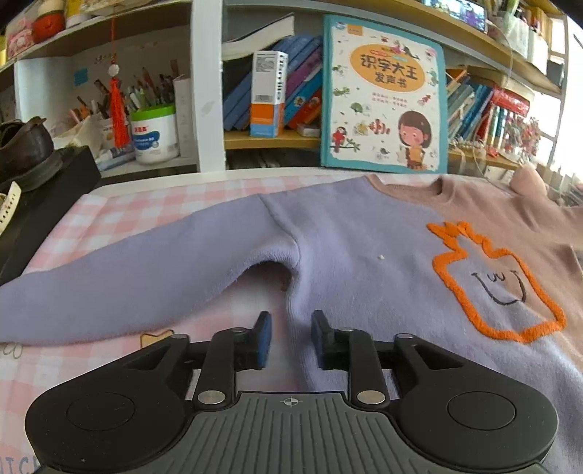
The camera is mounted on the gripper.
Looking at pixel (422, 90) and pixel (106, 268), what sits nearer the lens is pixel (106, 268).
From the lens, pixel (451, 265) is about 0.214 metres away.
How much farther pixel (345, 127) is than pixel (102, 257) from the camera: 0.191 metres.
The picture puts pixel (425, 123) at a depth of 0.409 metres.
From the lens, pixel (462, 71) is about 0.415 metres away.
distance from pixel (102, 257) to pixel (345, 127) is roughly 0.381 metres
